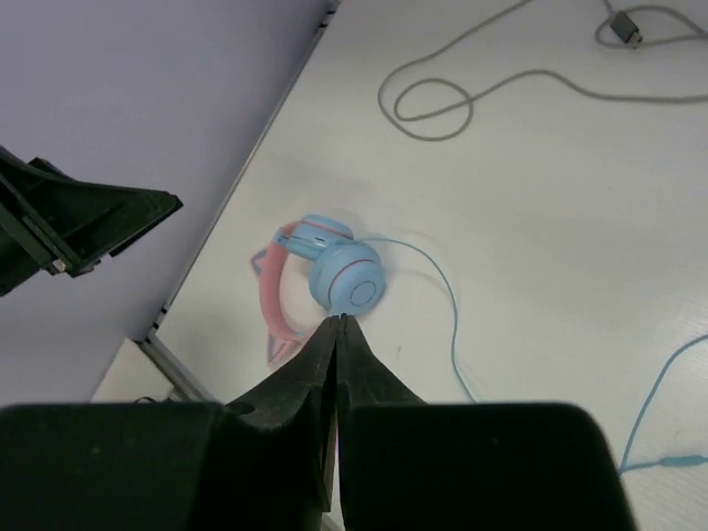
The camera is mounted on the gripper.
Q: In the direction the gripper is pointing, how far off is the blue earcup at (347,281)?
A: 20.7 cm
